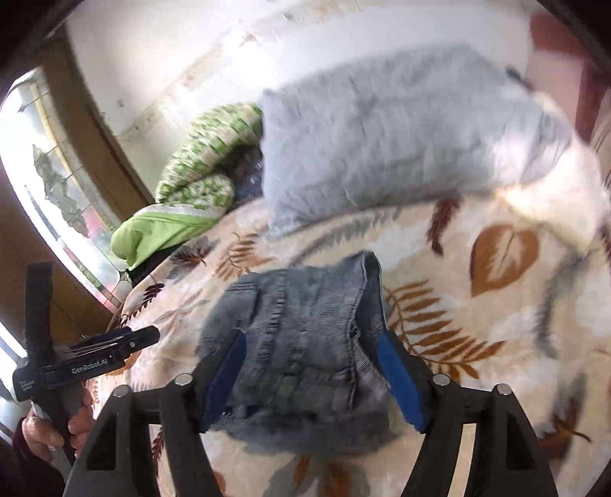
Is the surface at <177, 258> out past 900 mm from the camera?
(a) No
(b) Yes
a
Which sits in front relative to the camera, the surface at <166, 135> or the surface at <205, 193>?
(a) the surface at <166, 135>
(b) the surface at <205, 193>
b
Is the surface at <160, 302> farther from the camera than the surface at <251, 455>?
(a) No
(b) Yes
b
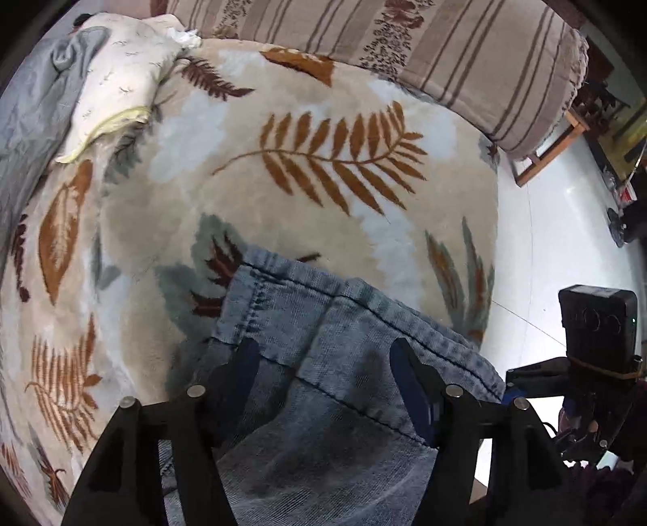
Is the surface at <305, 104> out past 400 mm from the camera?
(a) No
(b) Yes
a
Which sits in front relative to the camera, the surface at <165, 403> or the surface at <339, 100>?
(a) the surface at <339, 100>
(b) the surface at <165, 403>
b
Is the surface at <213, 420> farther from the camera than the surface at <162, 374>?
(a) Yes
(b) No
b
